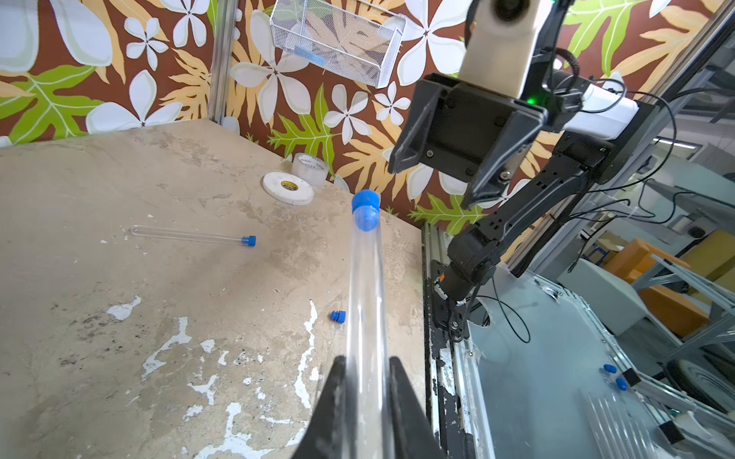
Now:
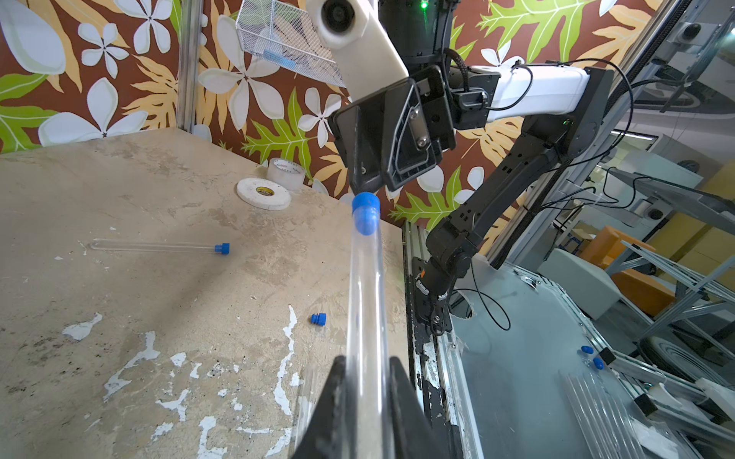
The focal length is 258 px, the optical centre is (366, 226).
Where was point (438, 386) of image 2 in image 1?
[453, 392]
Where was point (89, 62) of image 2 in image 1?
[132, 55]
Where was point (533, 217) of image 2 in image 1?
[560, 226]
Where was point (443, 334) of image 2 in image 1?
[461, 341]
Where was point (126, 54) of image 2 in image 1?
[166, 47]
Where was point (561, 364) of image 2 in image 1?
[581, 382]
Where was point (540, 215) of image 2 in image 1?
[567, 225]
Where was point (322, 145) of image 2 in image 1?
[346, 141]
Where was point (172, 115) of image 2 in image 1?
[204, 107]
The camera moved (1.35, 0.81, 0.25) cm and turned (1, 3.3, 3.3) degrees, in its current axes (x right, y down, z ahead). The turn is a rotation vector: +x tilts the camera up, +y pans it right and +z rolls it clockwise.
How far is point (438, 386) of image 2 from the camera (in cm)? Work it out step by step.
Same point in image 1: (453, 392)
Lens distortion: small, but non-square pixels can throw off triangulation
Depth by eye ≈ 38.1 cm
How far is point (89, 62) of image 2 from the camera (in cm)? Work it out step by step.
Same point in image 1: (132, 55)
Lens distortion: small, but non-square pixels can throw off triangulation
Depth by eye ≈ 49.8 cm
